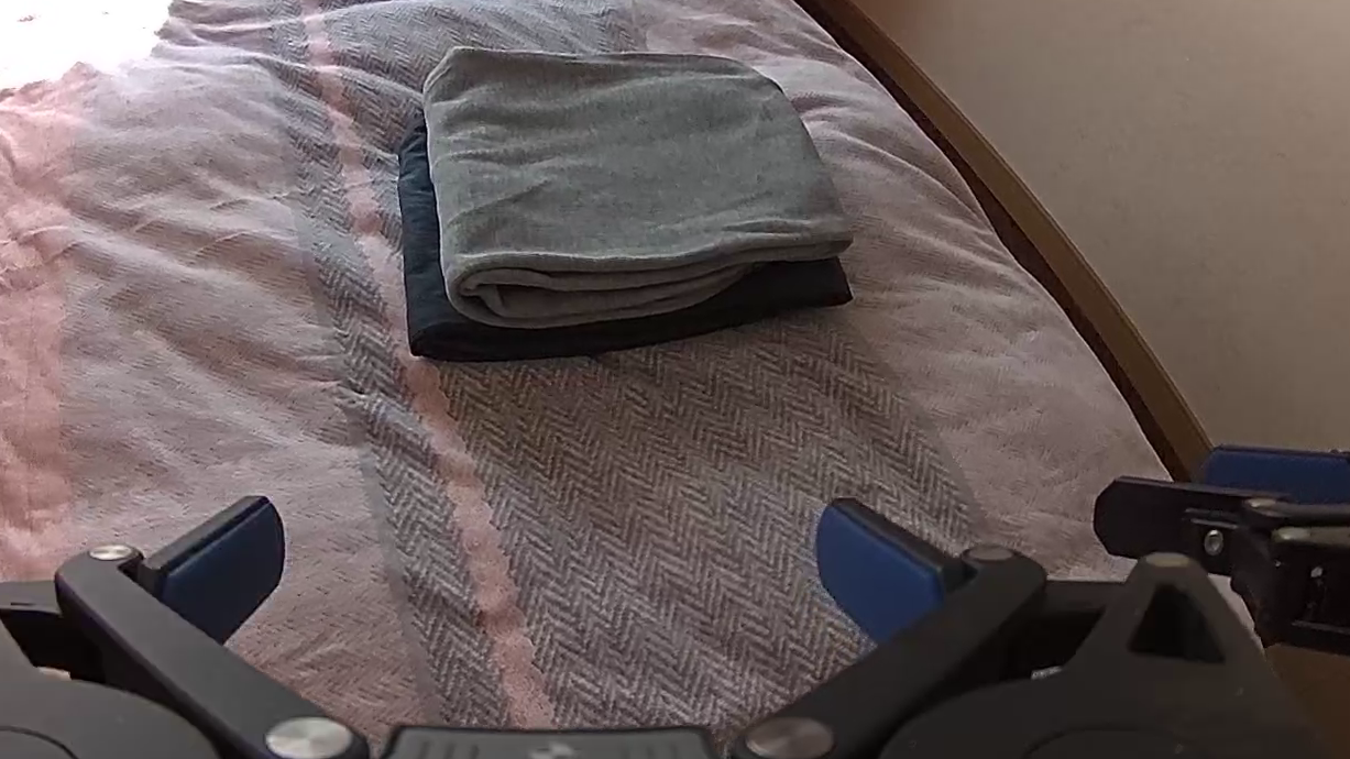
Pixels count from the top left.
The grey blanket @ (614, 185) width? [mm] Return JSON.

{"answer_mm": 292}

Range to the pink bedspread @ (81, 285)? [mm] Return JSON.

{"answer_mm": 593}

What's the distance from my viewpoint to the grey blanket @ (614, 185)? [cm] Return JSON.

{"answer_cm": 59.6}

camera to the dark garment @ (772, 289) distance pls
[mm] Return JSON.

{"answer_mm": 584}

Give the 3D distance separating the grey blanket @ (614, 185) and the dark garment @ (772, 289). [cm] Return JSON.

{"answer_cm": 13.9}

